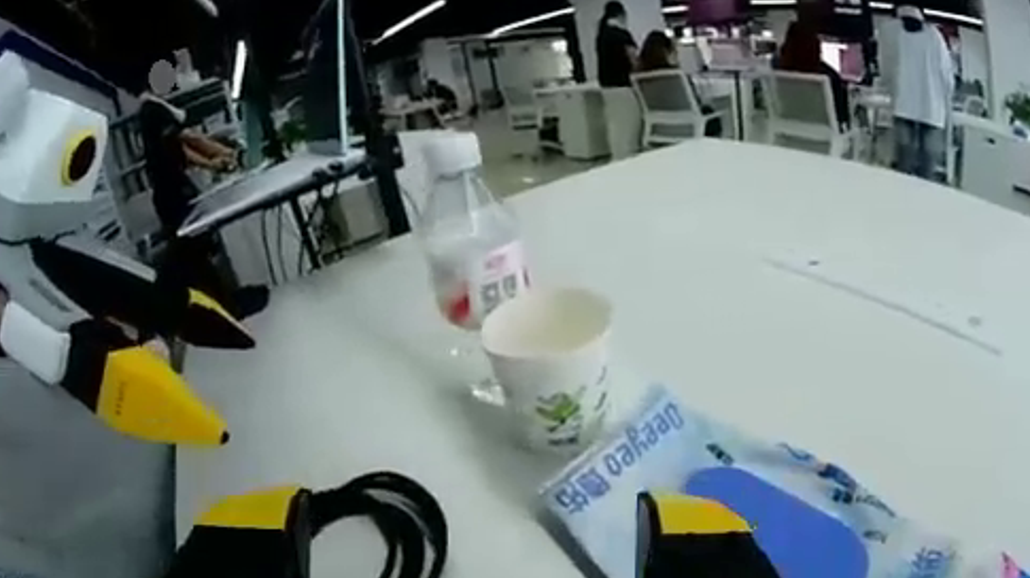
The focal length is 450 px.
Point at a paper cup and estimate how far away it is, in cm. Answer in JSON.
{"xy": [544, 338], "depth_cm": 22.8}
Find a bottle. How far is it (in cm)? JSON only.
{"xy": [470, 228], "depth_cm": 25.2}
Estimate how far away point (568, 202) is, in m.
0.67
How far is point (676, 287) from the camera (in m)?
0.38
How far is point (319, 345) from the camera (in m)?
0.43
